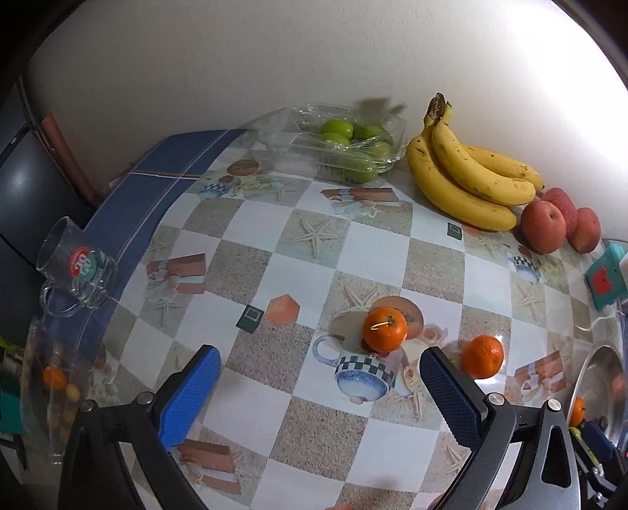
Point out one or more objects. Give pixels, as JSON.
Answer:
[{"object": "glass mug", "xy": [81, 271]}]

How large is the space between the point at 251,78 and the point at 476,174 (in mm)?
391

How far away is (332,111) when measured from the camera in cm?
32.0

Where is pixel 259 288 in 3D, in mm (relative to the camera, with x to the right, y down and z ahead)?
(-58, 12, 232)

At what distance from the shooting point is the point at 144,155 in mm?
416

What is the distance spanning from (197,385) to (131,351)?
0.206 metres

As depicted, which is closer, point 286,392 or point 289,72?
point 286,392

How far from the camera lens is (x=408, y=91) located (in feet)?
0.862

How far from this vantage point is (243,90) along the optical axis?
0.330 meters

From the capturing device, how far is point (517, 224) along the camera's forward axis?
0.845 feet

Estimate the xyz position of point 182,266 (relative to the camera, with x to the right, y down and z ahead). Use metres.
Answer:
(-0.158, -0.011, 0.249)

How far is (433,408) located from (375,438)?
0.057 m

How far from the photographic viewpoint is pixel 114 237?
290mm

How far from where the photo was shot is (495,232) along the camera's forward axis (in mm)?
252

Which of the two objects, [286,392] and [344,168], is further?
[344,168]

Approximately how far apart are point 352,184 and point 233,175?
0.174 meters

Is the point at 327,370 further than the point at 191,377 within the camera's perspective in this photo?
Yes

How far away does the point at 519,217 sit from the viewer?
0.263 meters
